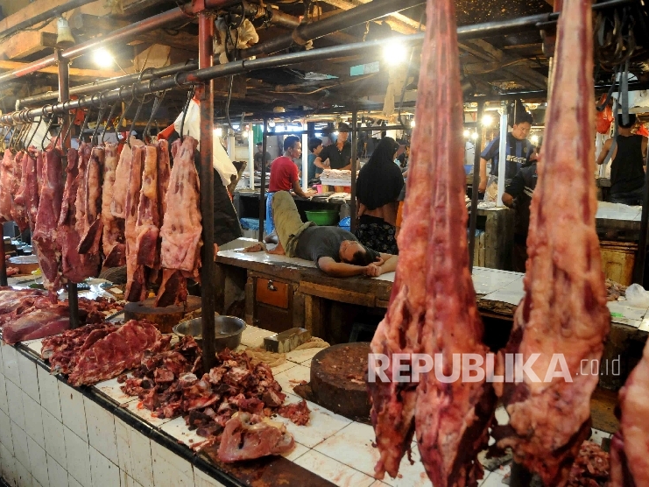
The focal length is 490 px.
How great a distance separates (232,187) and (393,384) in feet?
19.4

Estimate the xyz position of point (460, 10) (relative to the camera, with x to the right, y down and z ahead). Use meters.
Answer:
(1.09, -1.87, 3.92)

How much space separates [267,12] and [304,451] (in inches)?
101

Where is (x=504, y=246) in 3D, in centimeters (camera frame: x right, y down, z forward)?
(358, 6, 974)

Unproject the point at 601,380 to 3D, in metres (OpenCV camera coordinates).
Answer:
(2.47, 1.22, 4.40)

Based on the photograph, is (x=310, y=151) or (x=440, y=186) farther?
(x=310, y=151)

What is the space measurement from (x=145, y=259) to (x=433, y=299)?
2192mm

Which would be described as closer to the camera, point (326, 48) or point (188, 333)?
point (326, 48)

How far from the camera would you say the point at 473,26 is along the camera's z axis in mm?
1743

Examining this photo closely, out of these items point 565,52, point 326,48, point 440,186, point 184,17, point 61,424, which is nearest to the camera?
point 565,52

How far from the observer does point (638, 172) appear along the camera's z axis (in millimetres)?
9133

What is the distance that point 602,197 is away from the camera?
11.6 m

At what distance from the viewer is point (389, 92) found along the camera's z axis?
339 cm

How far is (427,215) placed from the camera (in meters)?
1.55

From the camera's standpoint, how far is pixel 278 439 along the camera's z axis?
2.39 metres

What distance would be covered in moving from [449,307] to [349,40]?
4077 mm

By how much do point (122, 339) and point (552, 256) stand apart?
10.1 ft

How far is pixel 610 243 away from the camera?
679cm

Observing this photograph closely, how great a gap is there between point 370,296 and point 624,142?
6.24m

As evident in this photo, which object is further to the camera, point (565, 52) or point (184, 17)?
point (184, 17)

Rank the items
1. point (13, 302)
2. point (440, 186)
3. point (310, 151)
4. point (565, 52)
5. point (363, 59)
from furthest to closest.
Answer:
point (310, 151), point (363, 59), point (13, 302), point (440, 186), point (565, 52)

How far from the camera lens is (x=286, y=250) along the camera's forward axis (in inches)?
288

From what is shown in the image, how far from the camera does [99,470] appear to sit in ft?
10.3
